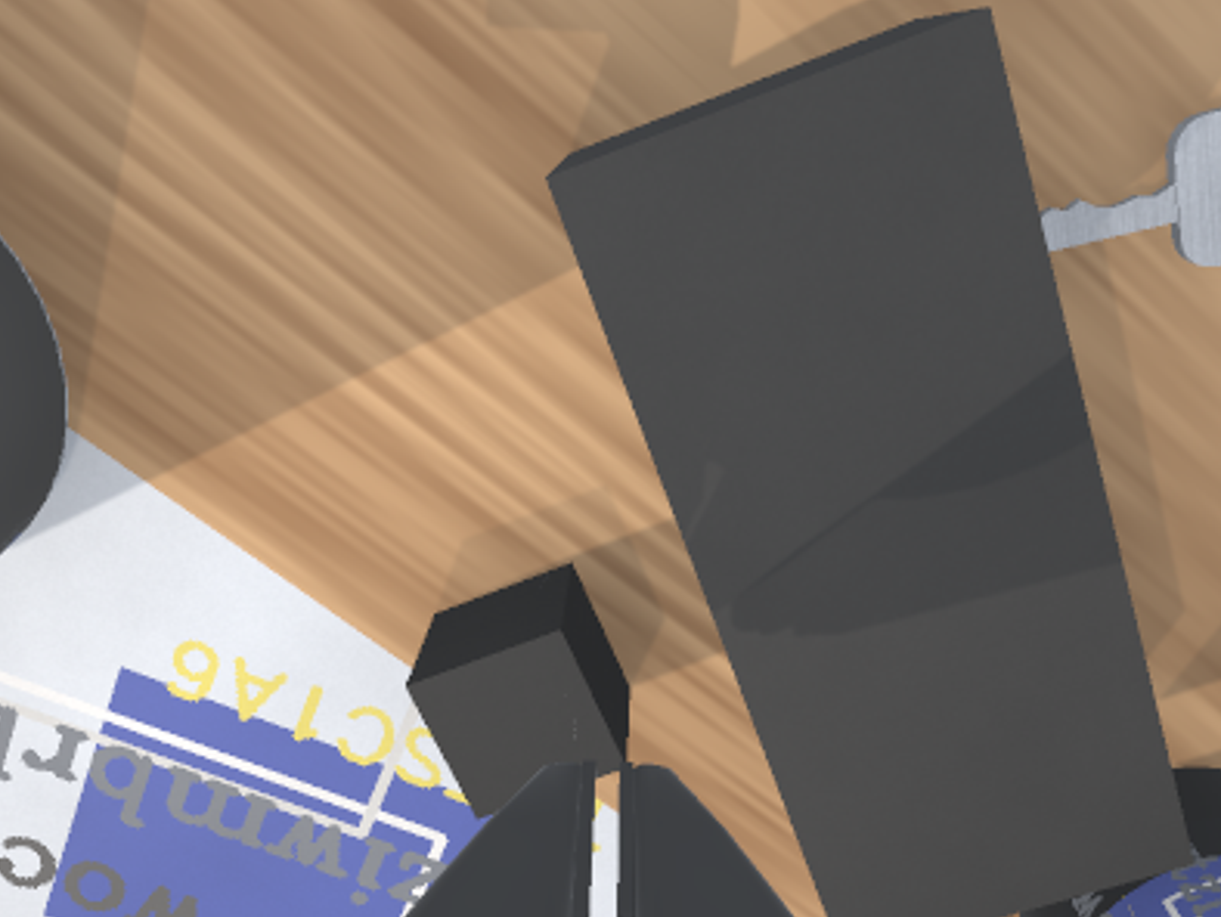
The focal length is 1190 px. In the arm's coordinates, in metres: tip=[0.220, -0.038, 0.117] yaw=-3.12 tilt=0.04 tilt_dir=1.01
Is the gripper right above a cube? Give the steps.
Cube: at (522, 686)
Spot straight below the gripper: (621, 568)
Gap right in the image ≈ -0.014 m
Gap up in the image ≈ -0.009 m
Image right, in the arm's axes = (cos(yaw), sin(yaw)) = (cos(-3.12), sin(-3.12)) = (-1.000, -0.022)
Image up, in the arm's axes = (-sin(yaw), cos(yaw)) = (0.022, -1.000)
Move = gap right · image right + gap up · image up = -0.014 · (-1.000, -0.022) + (-0.009) · (0.022, -1.000) = (0.014, 0.009) m
New position = tip + move = (0.220, -0.038) + (0.014, 0.009) = (0.234, -0.029) m
Distance to move = √(0.014² + 0.009²) = 0.017 m
Lined up (within 0.02 m)? 0.017 < 0.02, so yes
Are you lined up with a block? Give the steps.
Block: at (887, 478)
Spot straight below the gripper: (621, 568)
Gap right in the image ≈ 0.033 m
Gap up in the image ≈ 0.030 m
Image right, in the arm's axes = (cos(yaw), sin(yaw)) = (cos(-3.12), sin(-3.12)) = (-1.000, -0.022)
Image up, in the arm's axes = (-sin(yaw), cos(yaw)) = (0.022, -1.000)
Move = gap right · image right + gap up · image up = 0.033 · (-1.000, -0.022) + 0.030 · (0.022, -1.000) = (-0.032, -0.031) m
New position = tip + move = (0.220, -0.038) + (-0.032, -0.031) = (0.188, -0.069) m
Distance to move = √((-0.032)² + (-0.031)²) = 0.045 m
Lined up (within 0.02 m)? 0.045 ≥ 0.02, so no
